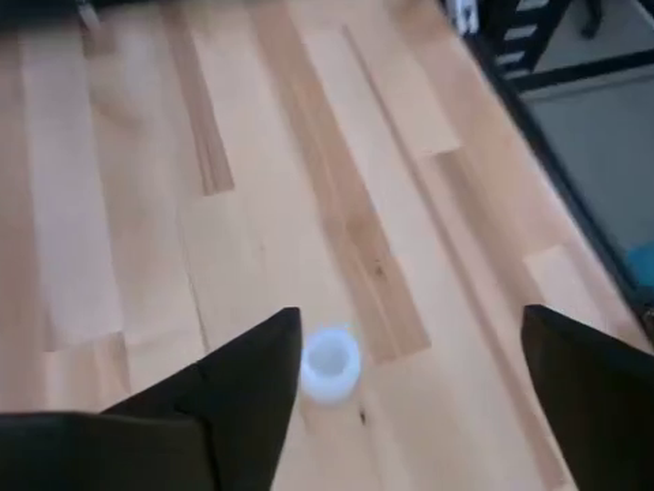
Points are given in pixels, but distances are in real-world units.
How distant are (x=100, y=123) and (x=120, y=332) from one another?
173 millimetres

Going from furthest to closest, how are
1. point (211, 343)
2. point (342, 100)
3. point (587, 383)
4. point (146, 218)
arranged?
1. point (342, 100)
2. point (146, 218)
3. point (211, 343)
4. point (587, 383)

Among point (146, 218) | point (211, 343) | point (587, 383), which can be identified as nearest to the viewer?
point (587, 383)

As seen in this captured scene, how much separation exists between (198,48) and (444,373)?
339 mm

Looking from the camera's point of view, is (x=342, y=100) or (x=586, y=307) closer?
(x=586, y=307)

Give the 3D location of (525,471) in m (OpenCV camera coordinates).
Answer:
(0.117, 0.134, 0.247)

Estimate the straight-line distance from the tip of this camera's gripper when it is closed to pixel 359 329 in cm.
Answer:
18.2

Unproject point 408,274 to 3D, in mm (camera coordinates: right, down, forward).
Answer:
(57, 20, 303)

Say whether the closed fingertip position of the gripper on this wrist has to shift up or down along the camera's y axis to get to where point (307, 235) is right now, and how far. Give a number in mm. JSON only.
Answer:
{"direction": "up", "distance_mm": 28}

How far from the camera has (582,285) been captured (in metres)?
0.298

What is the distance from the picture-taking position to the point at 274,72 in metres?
0.387

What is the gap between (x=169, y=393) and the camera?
2.63 inches

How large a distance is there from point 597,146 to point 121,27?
4.694 ft

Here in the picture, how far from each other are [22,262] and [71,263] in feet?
0.101

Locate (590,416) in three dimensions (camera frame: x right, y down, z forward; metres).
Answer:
(0.047, 0.031, 0.074)

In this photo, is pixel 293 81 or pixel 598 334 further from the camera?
pixel 293 81

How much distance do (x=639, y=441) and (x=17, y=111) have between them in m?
0.438

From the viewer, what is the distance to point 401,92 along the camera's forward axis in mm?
379

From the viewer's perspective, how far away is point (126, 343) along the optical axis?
28.4 cm

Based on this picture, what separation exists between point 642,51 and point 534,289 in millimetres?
1829

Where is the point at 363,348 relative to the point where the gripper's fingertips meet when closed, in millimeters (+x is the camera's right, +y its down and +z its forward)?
(3, 45, 173)

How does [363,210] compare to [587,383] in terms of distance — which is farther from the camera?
[363,210]

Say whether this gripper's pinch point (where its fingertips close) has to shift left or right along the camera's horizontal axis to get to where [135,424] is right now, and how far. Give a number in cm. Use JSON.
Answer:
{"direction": "left", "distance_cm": 4.1}

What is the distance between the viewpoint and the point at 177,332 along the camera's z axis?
287 millimetres

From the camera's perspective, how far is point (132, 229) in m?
0.319

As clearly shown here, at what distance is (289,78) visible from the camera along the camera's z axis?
385mm

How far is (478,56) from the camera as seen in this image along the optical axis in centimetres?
40.1
